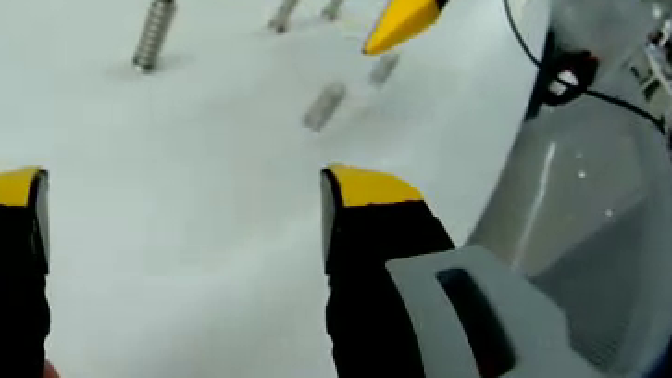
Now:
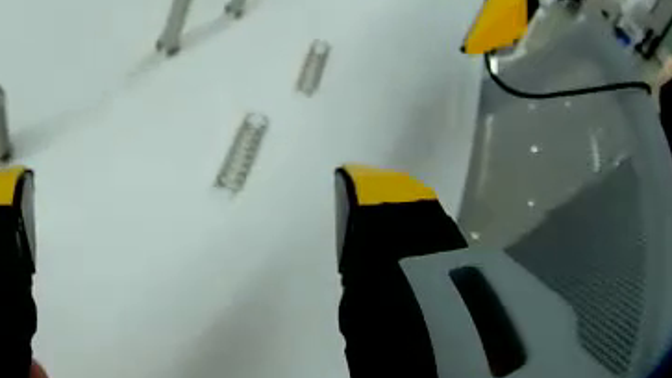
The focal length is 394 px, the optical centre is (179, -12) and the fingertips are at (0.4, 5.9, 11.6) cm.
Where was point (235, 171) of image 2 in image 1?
[316, 119]
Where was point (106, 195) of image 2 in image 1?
[220, 112]
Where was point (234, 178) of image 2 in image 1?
[315, 124]
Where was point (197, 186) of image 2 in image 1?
[288, 123]
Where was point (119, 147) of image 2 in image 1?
[234, 82]
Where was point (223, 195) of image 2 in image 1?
[307, 132]
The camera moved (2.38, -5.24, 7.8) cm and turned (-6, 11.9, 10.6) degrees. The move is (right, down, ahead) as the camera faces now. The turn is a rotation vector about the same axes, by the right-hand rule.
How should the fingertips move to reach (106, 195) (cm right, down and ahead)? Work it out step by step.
Match in image 1: (220, 112)
Lens distortion: too large to triangulate
Depth ≈ 17.5 cm
Right of the camera ≈ -3.6 cm
Down from the camera ≈ 10.3 cm
Offset = (right, down, depth) − fingertips = (-3.6, 10.3, 17.5) − (0.4, 5.9, 11.6) = (-4.0, 4.4, 5.9) cm
If I closed now, would that point be between the fingertips? no
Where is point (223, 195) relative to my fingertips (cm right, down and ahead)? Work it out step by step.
Match in image 1: (307, 132)
Lens distortion: too large to triangulate
Depth ≈ 18.9 cm
Right of the camera ≈ 2.3 cm
Down from the camera ≈ 11.1 cm
Offset = (right, down, depth) − fingertips = (2.3, 11.1, 18.9) − (0.4, 5.9, 11.6) = (1.9, 5.2, 7.3) cm
If I closed now, would that point be between the fingertips? no
